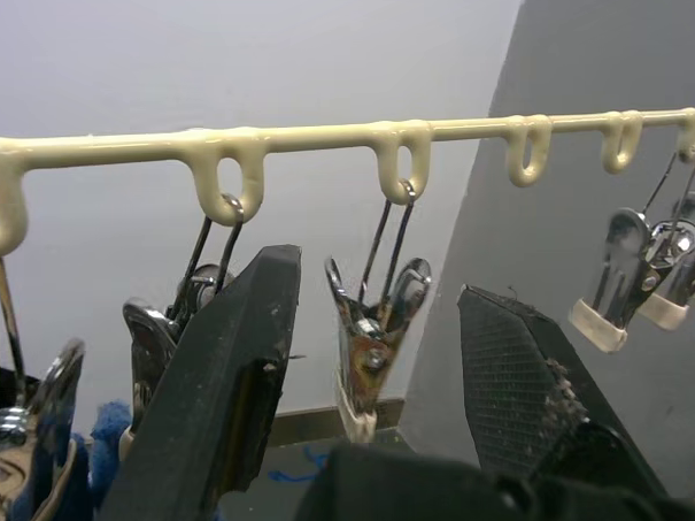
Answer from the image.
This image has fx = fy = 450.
The image puts the surface at (155, 10) at a depth of 56.7 cm.
The image puts the surface at (164, 401) at a depth of 6.2 cm.
The image puts the surface at (481, 84) at a depth of 78.8 cm.
The image puts the surface at (574, 413) at a depth of 6.5 cm.
The image puts the surface at (607, 421) at a depth of 6.5 cm.
The image puts the surface at (18, 228) at a depth of 10.4 cm.
The surface at (155, 10) and the surface at (164, 401) are 64.3 cm apart.
